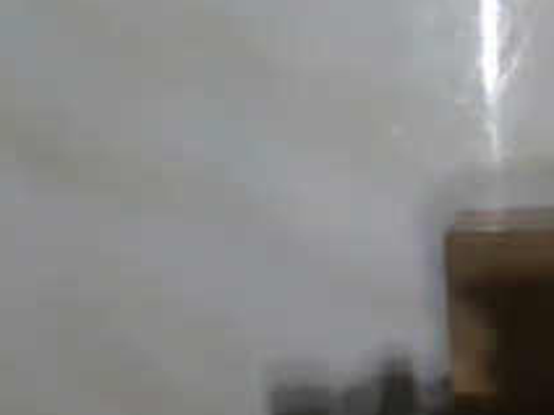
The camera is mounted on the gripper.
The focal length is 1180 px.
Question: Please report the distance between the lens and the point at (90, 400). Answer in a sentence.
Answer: I'd estimate 28.9 cm.

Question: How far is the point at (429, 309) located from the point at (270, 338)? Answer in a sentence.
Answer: It's about 3.8 cm.

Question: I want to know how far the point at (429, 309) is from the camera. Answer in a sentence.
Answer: It's about 27.4 cm away.

